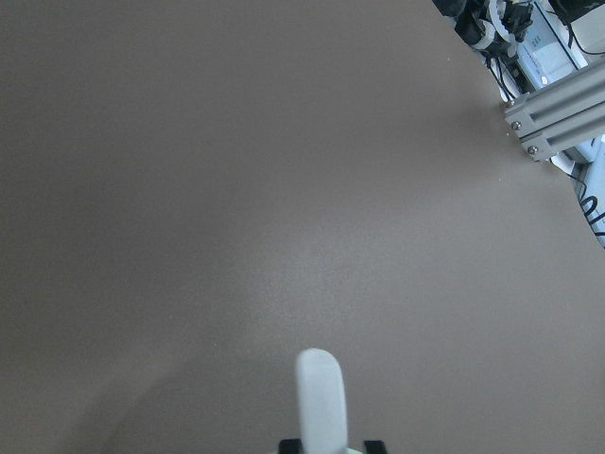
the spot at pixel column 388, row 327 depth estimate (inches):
11.6
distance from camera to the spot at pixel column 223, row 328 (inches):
9.0
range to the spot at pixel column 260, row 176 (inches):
10.5
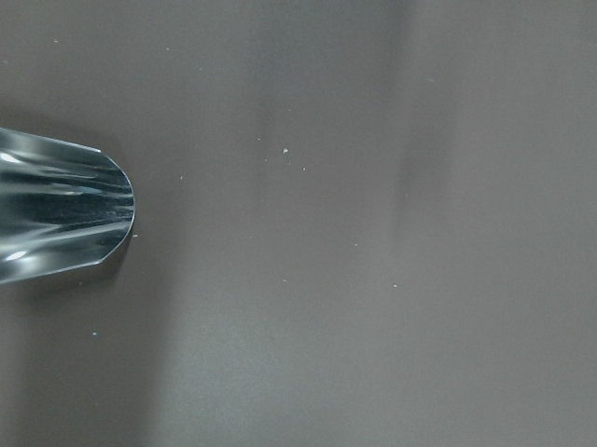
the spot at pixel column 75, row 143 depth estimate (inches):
11.0
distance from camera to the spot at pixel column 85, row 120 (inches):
11.0
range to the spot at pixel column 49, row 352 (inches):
11.4
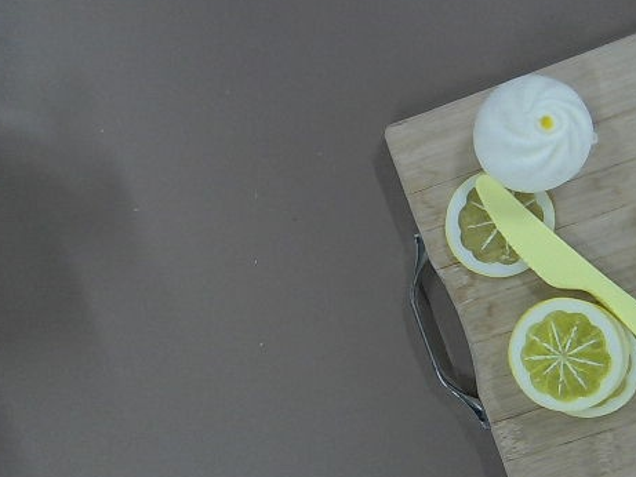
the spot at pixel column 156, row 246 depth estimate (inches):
15.0
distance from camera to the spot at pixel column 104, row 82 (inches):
15.3
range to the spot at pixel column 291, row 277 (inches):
14.6
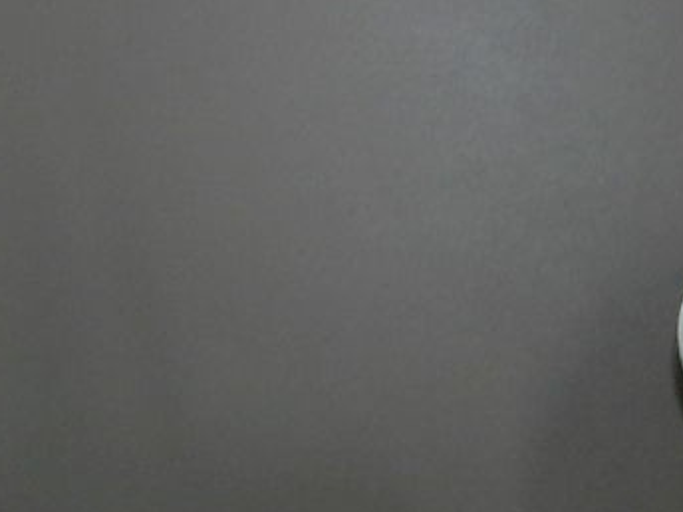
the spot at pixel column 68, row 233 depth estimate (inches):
13.5
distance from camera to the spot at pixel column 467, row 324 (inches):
12.2
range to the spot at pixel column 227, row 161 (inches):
13.6
